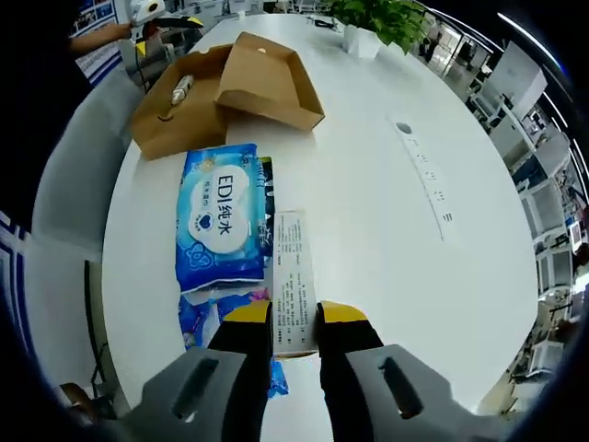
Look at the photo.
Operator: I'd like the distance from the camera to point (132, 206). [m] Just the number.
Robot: 0.238
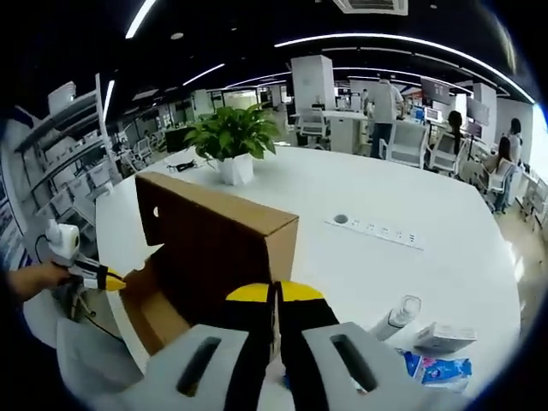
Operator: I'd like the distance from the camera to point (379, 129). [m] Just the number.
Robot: 2.069
